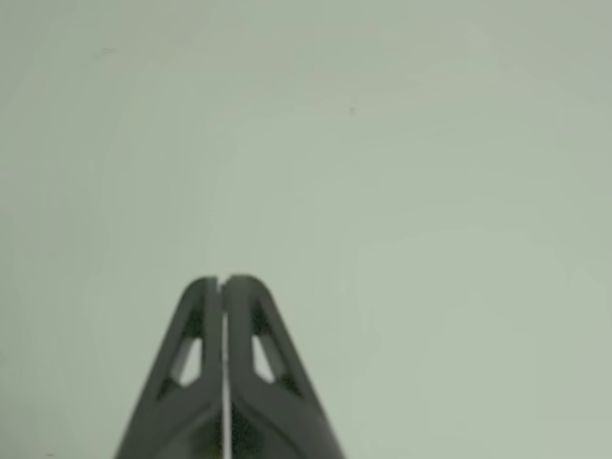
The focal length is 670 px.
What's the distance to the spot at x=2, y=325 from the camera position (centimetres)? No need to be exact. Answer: around 75 cm
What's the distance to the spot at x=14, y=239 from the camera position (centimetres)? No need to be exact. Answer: around 70 cm
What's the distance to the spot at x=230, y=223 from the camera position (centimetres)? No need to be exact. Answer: around 71 cm
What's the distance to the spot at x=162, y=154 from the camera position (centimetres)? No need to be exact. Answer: around 66 cm
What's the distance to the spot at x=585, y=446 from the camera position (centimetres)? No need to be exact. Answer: around 92 cm
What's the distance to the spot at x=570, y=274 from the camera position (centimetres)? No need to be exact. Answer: around 78 cm
